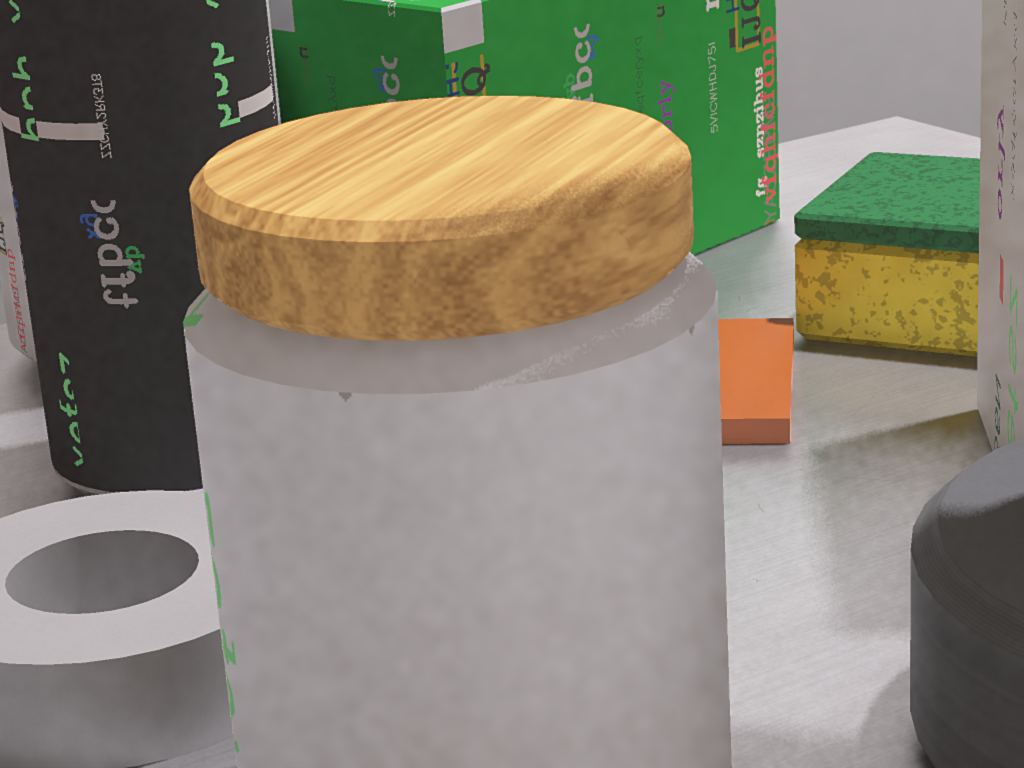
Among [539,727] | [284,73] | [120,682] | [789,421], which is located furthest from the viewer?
[284,73]

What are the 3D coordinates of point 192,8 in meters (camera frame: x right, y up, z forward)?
(-0.058, 0.069, 0.405)

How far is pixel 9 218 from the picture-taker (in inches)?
19.68

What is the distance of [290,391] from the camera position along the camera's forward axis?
0.268m

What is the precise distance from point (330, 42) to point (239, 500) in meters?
0.251

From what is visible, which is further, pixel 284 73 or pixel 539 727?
pixel 284 73

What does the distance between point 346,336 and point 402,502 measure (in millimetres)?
21

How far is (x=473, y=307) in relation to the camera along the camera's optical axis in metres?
0.262

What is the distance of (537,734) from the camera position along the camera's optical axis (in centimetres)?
28.0

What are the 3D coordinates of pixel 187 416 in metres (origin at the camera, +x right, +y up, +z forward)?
(-0.063, -0.006, 0.429)

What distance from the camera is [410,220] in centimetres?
26.0

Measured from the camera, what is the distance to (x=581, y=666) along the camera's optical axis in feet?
0.915

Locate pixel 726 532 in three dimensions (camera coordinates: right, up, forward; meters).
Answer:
(0.040, -0.028, 0.413)

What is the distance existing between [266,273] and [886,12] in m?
2.470

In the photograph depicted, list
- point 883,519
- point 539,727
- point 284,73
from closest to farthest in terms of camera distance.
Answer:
point 539,727 < point 883,519 < point 284,73

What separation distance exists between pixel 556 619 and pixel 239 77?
0.576 ft

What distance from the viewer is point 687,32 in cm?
55.1

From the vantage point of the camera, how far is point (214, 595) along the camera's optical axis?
0.357 meters

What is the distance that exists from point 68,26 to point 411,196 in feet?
0.509

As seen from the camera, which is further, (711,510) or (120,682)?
(120,682)

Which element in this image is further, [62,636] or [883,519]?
[883,519]

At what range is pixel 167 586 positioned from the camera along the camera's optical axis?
0.385 meters

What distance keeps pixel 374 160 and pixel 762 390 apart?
0.194 meters
